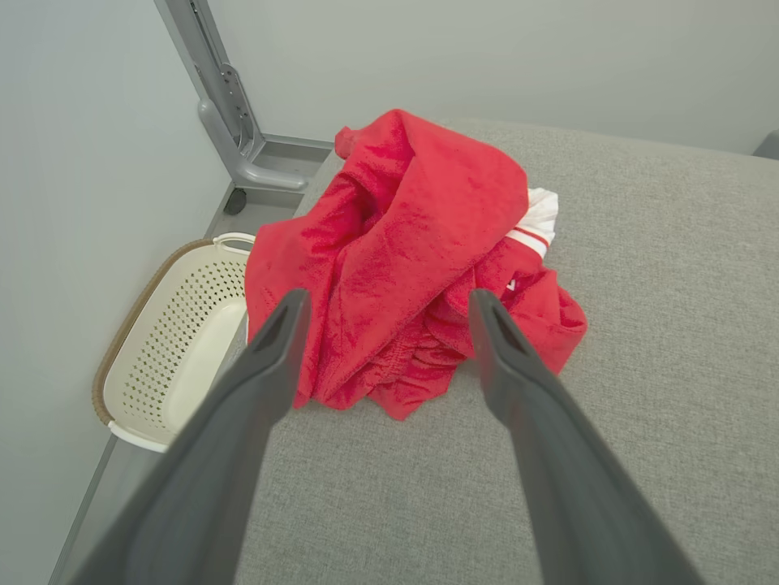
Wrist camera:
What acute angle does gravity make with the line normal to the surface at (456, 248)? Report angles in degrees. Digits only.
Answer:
36
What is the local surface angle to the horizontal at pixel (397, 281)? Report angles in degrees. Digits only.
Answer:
41
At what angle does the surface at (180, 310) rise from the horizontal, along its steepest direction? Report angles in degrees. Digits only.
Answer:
62
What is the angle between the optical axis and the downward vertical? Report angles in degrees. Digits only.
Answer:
29
